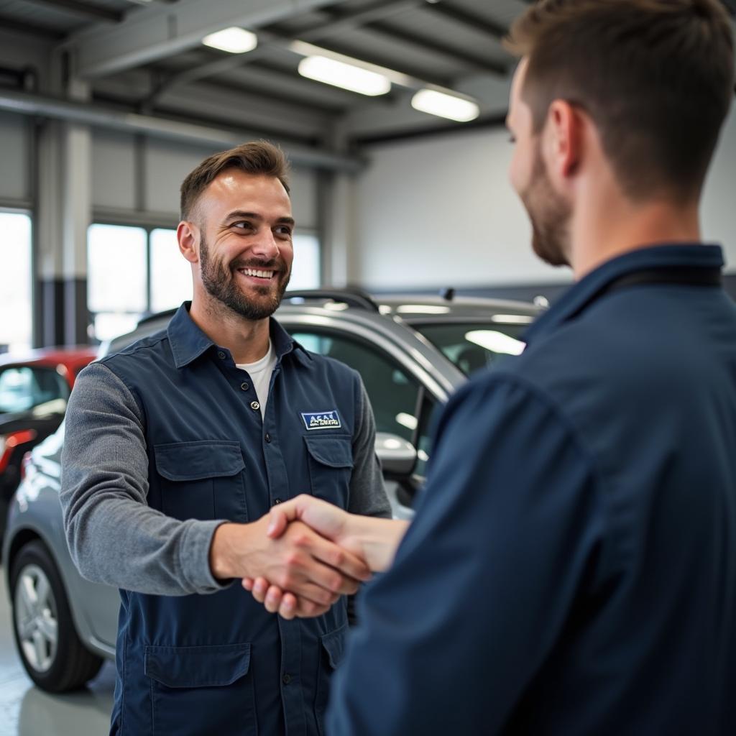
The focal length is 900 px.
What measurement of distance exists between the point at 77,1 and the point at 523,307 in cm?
852

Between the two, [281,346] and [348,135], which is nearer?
[281,346]

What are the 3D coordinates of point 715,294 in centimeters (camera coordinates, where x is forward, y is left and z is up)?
(93, -36, 8)

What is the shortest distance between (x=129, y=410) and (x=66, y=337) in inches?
417

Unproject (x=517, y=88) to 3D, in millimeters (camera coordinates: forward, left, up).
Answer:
(1012, -168, 313)

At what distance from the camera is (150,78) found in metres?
12.7

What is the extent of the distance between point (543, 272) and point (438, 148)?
2834 millimetres

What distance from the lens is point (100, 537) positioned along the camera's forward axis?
160cm

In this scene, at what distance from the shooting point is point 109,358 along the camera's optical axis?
6.16ft

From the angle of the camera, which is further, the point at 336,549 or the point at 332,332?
the point at 332,332

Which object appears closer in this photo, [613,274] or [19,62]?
[613,274]

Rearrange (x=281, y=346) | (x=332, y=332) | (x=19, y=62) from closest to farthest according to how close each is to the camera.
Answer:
(x=281, y=346) < (x=332, y=332) < (x=19, y=62)

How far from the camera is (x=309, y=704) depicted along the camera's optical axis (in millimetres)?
1816

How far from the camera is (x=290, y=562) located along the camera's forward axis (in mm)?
1425

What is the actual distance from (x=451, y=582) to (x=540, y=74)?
0.53 metres

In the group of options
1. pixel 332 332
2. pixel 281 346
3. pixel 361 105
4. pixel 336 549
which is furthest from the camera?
pixel 361 105

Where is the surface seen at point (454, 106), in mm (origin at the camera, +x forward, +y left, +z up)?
(12773, -1225, 3696)

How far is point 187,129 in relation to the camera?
12.5 meters

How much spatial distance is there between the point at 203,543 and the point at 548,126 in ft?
2.86

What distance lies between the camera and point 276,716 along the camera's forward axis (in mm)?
1771

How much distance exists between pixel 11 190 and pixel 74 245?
101cm

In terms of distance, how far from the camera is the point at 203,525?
1.49 metres

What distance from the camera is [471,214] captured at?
46.2ft
